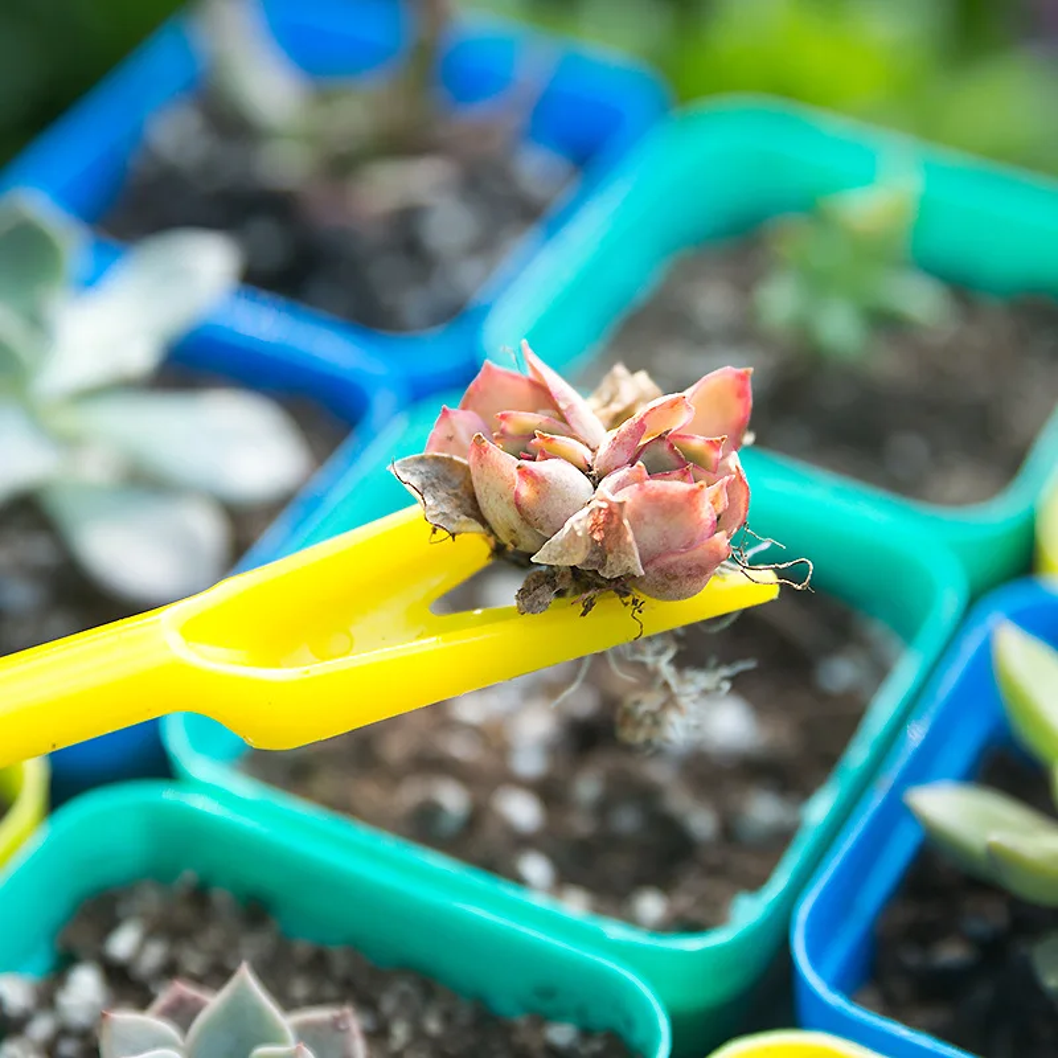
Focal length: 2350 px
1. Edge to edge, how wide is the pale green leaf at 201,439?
0.013 m
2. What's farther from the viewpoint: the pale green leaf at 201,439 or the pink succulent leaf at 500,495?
the pale green leaf
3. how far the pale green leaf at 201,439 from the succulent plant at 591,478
0.091 m
